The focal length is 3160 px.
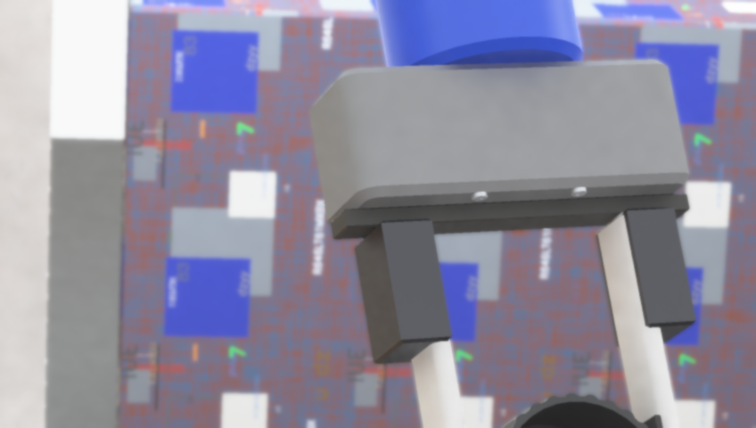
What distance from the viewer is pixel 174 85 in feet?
11.960

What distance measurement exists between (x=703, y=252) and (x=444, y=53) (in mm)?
2799

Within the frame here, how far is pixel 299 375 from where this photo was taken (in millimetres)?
3743

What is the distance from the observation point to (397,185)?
96.0 cm

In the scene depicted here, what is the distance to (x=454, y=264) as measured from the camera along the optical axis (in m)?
3.728

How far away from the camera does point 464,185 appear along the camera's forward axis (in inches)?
38.15

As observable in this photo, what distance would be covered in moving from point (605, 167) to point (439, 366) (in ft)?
0.284

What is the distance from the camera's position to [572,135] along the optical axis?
3.239 feet

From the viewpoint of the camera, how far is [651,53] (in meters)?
3.689

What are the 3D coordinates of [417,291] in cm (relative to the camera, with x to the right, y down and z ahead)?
(1.2, 2.3, 95.8)

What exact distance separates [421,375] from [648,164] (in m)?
0.101

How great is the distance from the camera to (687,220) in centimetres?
374.1

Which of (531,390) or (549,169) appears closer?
(549,169)

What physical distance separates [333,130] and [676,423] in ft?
0.456

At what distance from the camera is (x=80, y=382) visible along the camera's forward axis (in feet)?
14.241

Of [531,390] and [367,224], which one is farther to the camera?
[531,390]

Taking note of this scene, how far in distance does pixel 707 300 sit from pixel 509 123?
2.812m

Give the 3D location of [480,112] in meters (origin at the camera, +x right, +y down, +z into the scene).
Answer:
(0.032, -0.031, 0.978)

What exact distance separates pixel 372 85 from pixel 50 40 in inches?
32.69

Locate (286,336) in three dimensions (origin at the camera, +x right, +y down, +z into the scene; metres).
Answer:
(-0.108, 0.145, 3.730)
